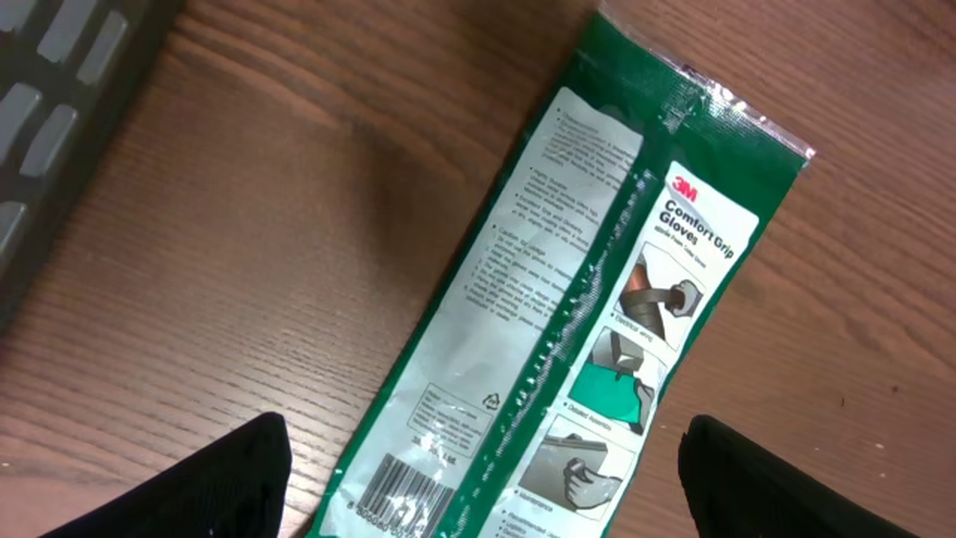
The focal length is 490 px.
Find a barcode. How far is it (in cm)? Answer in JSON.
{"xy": [407, 499], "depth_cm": 22.0}
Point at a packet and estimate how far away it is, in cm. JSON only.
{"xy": [649, 174], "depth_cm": 24.3}
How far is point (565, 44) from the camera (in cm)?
25.1
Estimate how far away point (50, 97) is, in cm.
15.0
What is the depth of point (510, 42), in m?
0.245
